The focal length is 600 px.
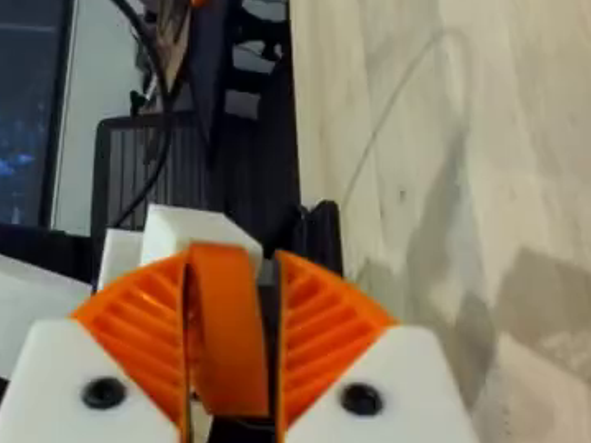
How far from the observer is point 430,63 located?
391 millimetres

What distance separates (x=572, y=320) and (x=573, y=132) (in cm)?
8.2

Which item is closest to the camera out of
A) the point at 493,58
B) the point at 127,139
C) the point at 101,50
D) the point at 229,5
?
the point at 493,58

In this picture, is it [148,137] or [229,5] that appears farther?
[148,137]

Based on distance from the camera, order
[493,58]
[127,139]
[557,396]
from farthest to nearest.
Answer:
[127,139] → [493,58] → [557,396]

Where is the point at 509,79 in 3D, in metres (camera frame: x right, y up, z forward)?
(0.107, 0.072, 0.325)

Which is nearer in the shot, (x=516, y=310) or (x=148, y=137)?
(x=516, y=310)

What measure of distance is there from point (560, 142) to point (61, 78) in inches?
108.74

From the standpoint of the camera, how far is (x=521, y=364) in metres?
0.29

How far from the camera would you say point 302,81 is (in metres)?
0.59

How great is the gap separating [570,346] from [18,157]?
8.541ft

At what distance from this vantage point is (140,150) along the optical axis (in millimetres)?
2023

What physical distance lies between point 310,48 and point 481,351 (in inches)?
14.12

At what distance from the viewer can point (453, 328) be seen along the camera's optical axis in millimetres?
340

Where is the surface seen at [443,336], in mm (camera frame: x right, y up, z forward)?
(81, -64, 347)

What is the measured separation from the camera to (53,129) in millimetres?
2592

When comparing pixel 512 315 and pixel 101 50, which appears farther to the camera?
pixel 101 50

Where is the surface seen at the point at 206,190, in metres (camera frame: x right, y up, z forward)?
(-0.295, 0.103, 1.967)

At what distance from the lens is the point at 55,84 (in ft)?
8.77

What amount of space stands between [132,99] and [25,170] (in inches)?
21.91

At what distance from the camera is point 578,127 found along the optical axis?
28.1 cm

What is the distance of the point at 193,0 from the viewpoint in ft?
3.33

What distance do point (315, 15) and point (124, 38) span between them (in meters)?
2.60
